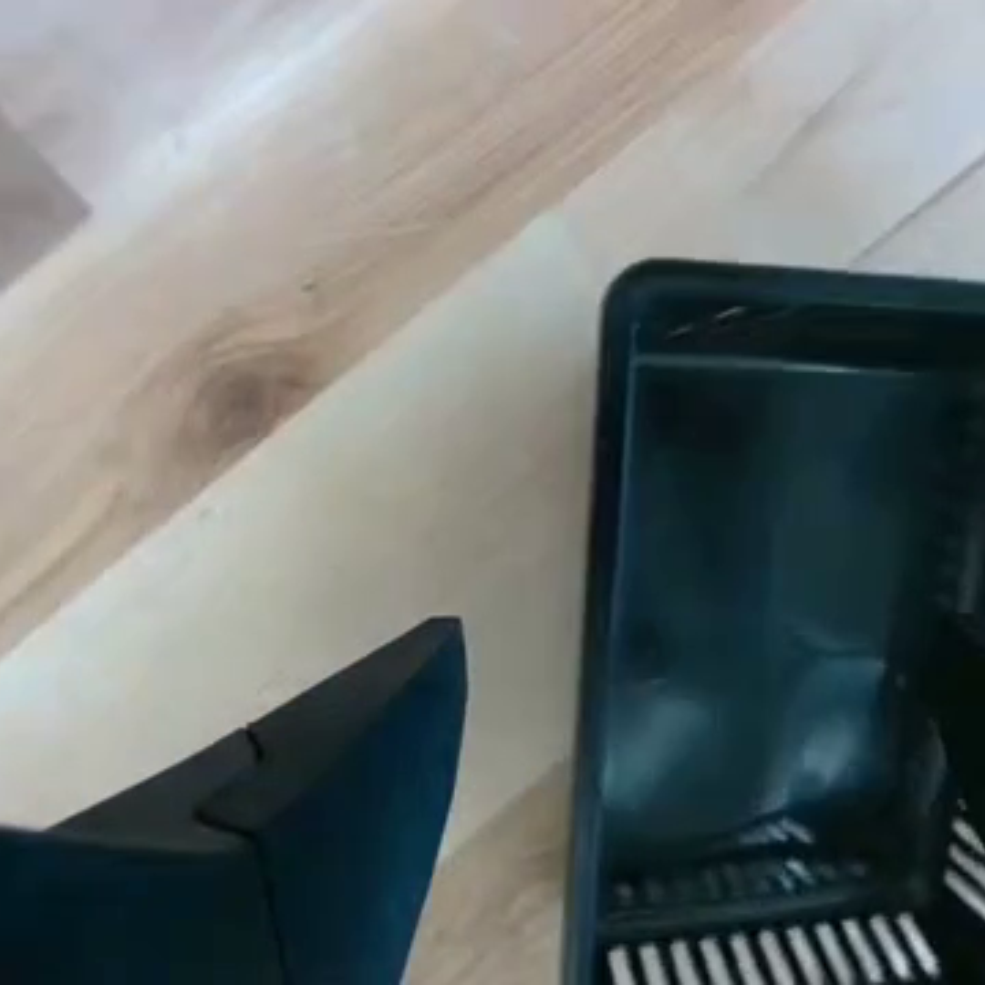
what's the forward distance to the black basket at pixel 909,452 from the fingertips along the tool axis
Around 0.083 meters
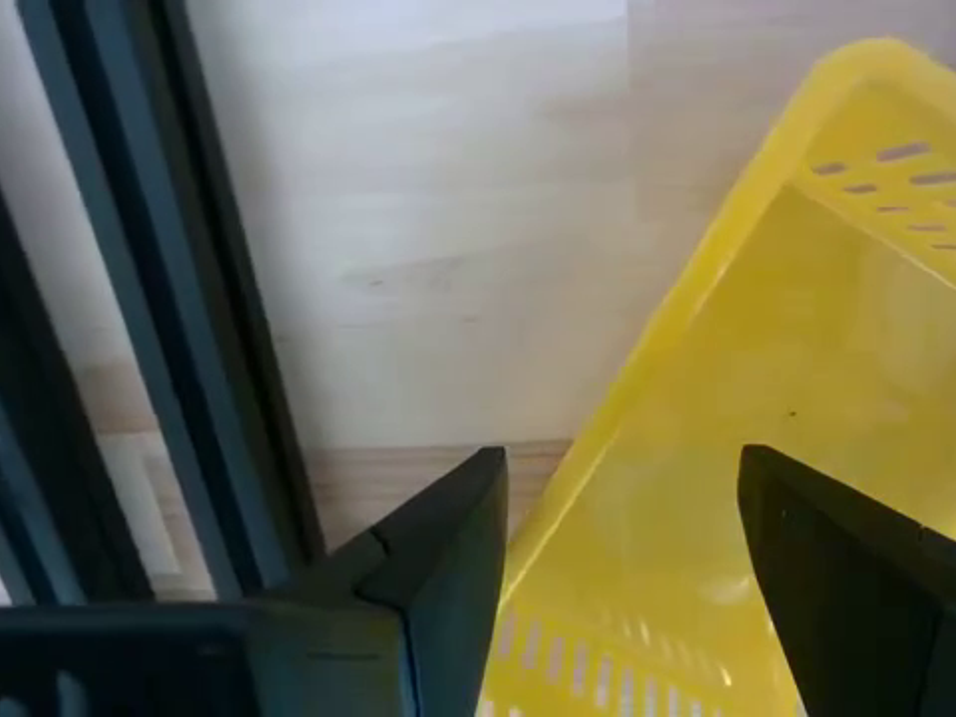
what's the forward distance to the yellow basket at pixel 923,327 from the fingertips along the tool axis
Around 0.042 meters
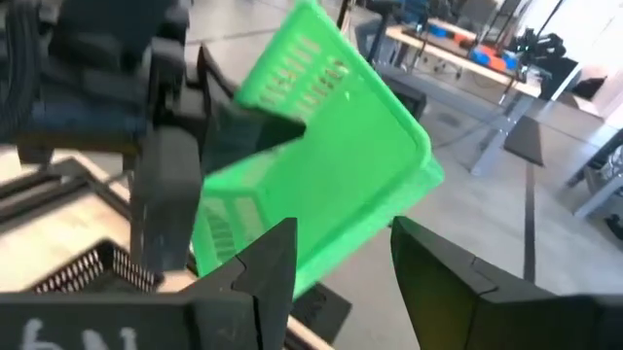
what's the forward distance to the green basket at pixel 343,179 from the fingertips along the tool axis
Around 0.083 meters
